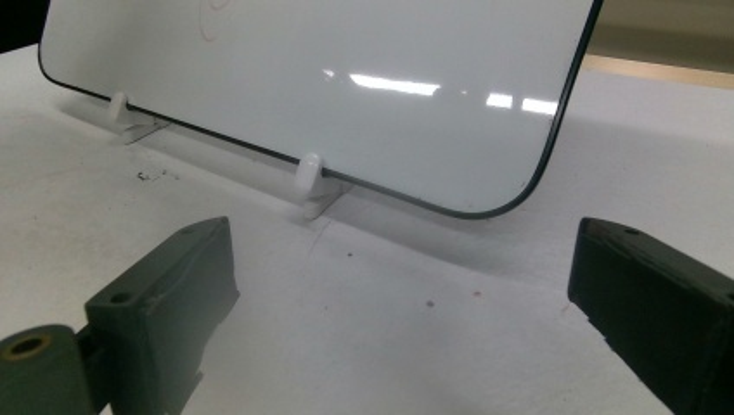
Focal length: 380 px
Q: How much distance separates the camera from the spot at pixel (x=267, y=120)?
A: 21 cm
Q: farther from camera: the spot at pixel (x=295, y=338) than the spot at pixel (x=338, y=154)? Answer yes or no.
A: no
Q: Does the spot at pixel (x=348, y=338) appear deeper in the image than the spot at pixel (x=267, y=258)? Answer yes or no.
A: no
